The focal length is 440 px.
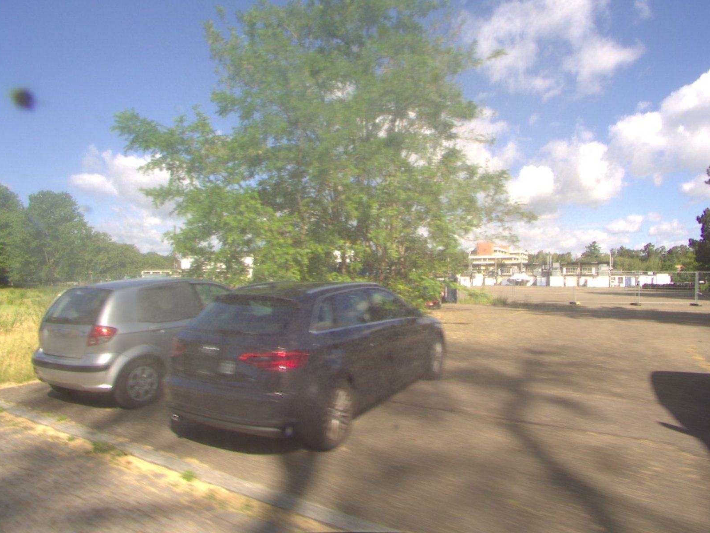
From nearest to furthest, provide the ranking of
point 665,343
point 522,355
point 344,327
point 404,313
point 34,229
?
point 344,327
point 404,313
point 522,355
point 665,343
point 34,229

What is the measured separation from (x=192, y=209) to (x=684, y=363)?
9.09 metres

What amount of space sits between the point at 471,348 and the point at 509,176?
4657 mm

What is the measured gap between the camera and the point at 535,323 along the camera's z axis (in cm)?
1234

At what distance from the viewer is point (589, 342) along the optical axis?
903cm

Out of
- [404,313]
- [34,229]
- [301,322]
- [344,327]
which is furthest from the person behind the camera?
[34,229]

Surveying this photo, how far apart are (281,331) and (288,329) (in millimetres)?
97

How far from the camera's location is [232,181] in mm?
10825

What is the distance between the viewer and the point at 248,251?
31.2 ft

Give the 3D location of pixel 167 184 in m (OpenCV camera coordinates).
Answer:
(-3.62, -1.52, 8.41)

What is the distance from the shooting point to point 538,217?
44.8 ft

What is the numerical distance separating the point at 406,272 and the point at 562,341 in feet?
26.8

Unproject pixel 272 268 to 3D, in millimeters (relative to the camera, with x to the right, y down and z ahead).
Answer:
(-1645, 40, 8681)

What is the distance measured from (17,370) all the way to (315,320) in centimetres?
557

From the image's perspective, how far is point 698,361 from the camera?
23.5ft

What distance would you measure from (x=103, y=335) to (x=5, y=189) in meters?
88.9

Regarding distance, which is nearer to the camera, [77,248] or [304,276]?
[304,276]

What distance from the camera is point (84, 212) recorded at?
177 ft

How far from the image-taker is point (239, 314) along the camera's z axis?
4.82m

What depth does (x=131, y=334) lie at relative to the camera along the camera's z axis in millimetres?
5085

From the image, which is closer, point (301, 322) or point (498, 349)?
point (301, 322)

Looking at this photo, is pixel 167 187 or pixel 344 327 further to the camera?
pixel 167 187

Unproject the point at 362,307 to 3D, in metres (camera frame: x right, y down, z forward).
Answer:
(0.08, 0.43, 4.77)
